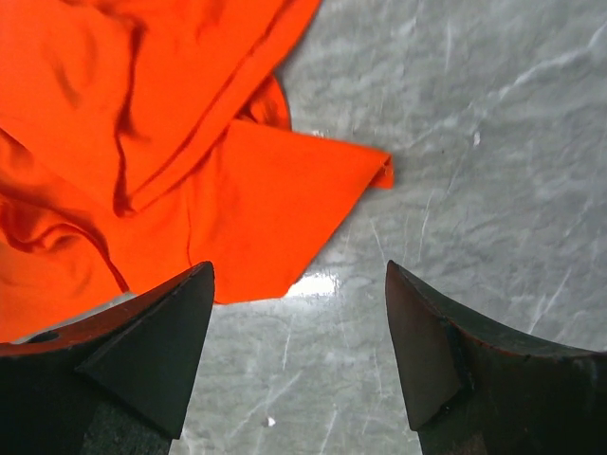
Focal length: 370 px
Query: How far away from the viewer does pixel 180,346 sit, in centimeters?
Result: 11.2
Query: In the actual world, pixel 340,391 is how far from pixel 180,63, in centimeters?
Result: 26.9
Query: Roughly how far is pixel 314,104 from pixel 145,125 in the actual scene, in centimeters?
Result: 12.6
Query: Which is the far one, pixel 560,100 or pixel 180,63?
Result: pixel 180,63
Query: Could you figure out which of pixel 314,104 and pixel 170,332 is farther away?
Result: pixel 314,104
